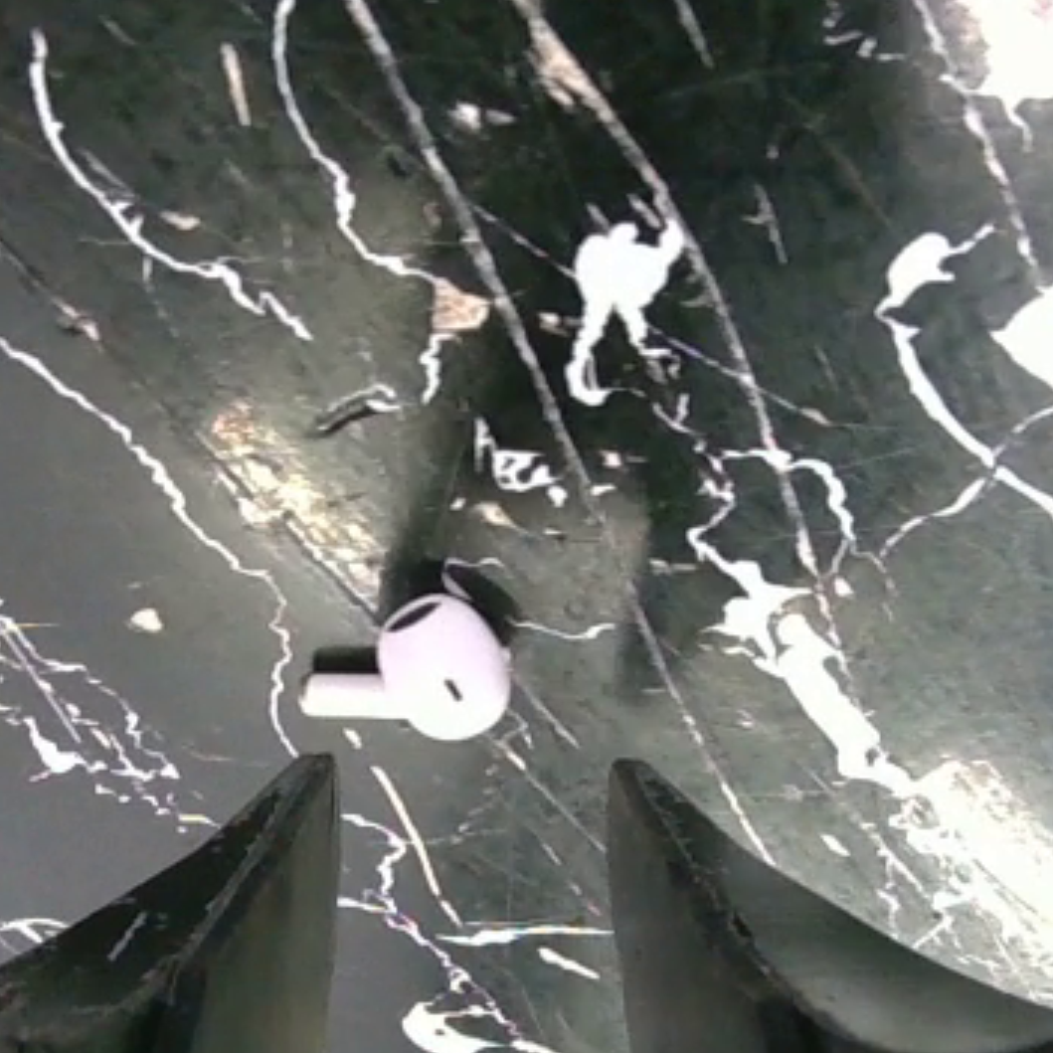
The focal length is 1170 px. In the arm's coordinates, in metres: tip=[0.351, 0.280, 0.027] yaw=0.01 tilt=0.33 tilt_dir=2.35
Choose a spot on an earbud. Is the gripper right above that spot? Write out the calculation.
Earbud: pixel (439, 681)
Going straight down, the gripper lands at: (495, 703)
Error right in the picture ≈ -0.004 m
Error up in the picture ≈ 0.013 m
Picture right, in the arm's axes = (cos(yaw), sin(yaw)) = (cos(0.01), sin(0.01)) = (1.000, 0.010)
Picture up, in the arm's axes = (-sin(yaw), cos(yaw)) = (-0.010, 1.000)
Move = error right · picture right + error up · picture up = -0.004 · (1.000, 0.010) + 0.013 · (-0.010, 1.000) = (-0.004, 0.013) m
New position = tip + move = (0.351, 0.280) + (-0.004, 0.013) = (0.347, 0.293) m
Length of the move = √((-0.004)² + 0.013²) = 0.014 m
Lined up (within 0.02 m)? 0.014 < 0.02, so yes
